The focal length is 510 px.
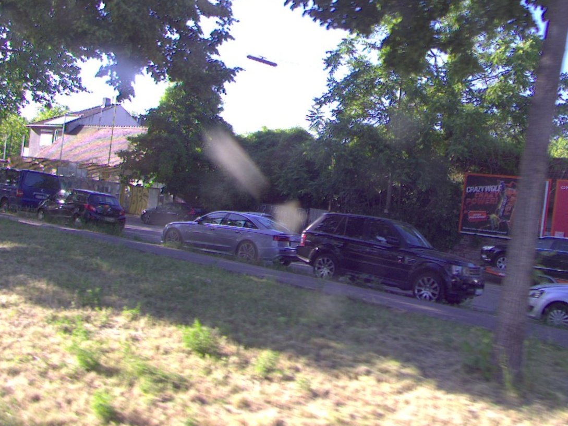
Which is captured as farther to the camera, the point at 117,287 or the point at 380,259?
the point at 380,259

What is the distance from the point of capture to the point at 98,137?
48183mm

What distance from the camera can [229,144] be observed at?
34.4 meters

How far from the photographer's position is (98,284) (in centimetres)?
792

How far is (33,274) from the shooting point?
8.11 metres

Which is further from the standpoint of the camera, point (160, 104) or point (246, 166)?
point (160, 104)

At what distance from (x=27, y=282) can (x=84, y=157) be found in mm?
40763

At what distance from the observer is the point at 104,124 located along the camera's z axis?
2122 inches

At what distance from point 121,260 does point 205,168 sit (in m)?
21.6

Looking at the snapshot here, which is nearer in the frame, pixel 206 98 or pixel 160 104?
pixel 206 98

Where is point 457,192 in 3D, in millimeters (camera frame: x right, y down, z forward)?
(8698, -1021, 24990)

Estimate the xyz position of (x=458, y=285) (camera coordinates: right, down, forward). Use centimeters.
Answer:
(372, 150, 1055)

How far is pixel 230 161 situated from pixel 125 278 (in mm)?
25938

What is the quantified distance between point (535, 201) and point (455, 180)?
22.6 metres

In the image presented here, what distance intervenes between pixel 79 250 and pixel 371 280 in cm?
622

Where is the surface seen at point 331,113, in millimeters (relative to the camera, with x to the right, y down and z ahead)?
(2261, -4456, 24034)

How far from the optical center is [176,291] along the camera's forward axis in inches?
308

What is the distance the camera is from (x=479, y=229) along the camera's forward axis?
74.0 feet

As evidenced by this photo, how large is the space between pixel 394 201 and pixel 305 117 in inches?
249

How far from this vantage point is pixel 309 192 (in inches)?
1102

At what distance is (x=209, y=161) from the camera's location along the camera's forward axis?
31989mm

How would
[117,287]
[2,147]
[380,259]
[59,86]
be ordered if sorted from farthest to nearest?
1. [2,147]
2. [59,86]
3. [380,259]
4. [117,287]

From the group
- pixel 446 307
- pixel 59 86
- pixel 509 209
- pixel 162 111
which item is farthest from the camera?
pixel 162 111
